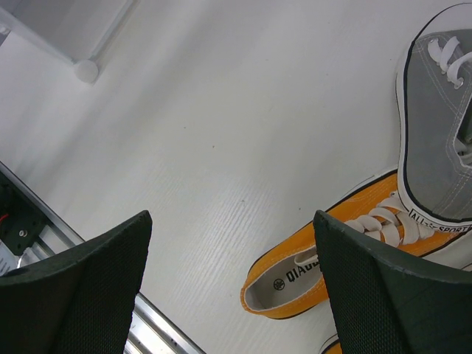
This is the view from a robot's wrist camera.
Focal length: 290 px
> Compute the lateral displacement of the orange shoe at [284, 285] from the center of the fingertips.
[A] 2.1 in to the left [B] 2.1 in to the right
[B] 2.1 in to the right
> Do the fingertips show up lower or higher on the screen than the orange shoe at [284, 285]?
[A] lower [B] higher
[B] higher
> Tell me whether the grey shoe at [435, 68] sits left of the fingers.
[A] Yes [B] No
[B] No
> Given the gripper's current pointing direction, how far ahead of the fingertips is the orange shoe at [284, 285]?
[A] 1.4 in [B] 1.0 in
[B] 1.0 in
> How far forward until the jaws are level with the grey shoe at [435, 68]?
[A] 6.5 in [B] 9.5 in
[A] 6.5 in
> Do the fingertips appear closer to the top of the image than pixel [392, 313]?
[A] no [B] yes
[B] yes
